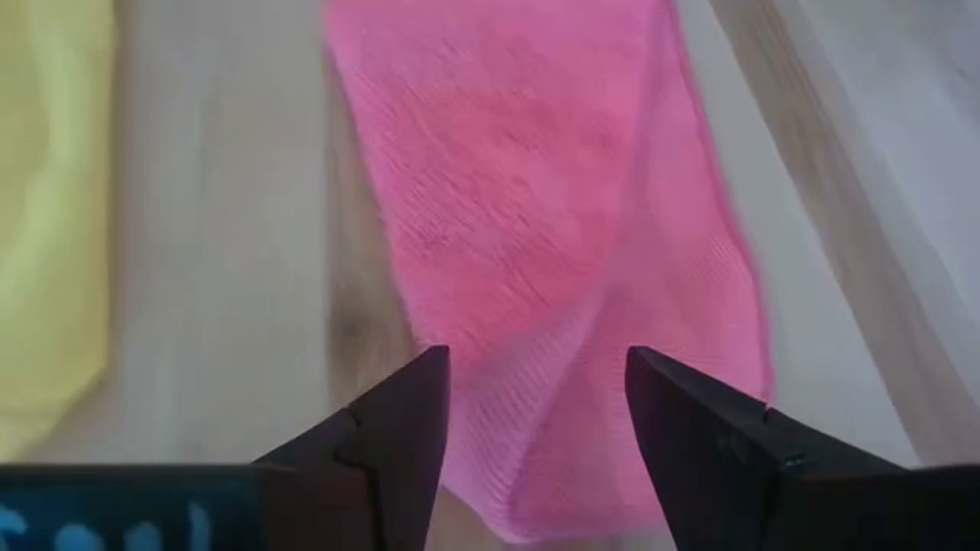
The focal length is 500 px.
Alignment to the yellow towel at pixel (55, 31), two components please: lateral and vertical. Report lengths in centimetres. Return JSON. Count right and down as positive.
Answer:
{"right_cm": -17.2, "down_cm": -7.7}
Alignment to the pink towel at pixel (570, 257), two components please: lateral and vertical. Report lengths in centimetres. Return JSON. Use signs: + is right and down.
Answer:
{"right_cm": 1.5, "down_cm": -0.6}
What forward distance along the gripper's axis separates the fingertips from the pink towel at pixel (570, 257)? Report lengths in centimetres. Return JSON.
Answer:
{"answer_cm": 5.7}
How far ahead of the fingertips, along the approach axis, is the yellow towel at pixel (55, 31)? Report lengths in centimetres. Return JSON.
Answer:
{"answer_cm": 10.7}
